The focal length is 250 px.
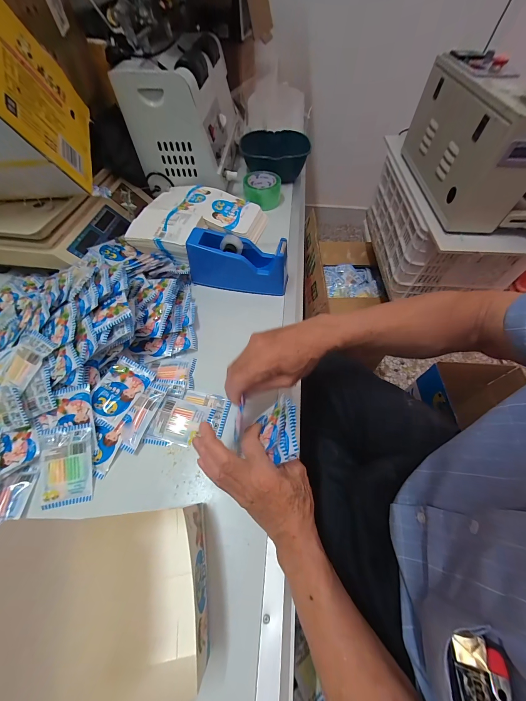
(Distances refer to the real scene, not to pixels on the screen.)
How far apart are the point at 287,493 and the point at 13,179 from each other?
772 mm

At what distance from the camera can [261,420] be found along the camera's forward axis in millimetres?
343

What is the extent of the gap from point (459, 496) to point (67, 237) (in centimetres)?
78.6

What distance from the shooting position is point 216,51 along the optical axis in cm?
75.2

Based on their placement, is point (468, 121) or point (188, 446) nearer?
point (188, 446)

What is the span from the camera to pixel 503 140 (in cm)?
57.0

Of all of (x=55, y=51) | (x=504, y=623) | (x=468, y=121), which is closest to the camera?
(x=504, y=623)

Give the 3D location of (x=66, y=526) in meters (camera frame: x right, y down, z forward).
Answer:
(-0.176, 0.159, 0.222)

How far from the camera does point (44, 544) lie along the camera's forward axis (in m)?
0.20

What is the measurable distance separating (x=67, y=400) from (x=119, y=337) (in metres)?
0.11

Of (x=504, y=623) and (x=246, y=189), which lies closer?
(x=504, y=623)

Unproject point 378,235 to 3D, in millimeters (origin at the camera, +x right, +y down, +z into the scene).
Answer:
(572, -562, 1247)

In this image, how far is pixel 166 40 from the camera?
0.74 m

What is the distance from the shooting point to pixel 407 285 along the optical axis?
0.96 m

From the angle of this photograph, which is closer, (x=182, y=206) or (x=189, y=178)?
(x=182, y=206)

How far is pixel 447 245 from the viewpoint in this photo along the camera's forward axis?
28.65 inches

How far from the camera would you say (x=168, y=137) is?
2.064ft

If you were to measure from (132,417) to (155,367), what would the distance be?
94 mm

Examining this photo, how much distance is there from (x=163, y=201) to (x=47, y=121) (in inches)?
9.70

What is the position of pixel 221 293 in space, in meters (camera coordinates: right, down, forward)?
(-0.090, -0.122, 0.556)

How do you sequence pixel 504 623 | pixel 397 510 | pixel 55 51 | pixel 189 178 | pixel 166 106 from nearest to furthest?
pixel 504 623 < pixel 397 510 < pixel 55 51 < pixel 166 106 < pixel 189 178

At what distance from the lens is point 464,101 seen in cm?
82.2

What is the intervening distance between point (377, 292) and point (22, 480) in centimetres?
82.1
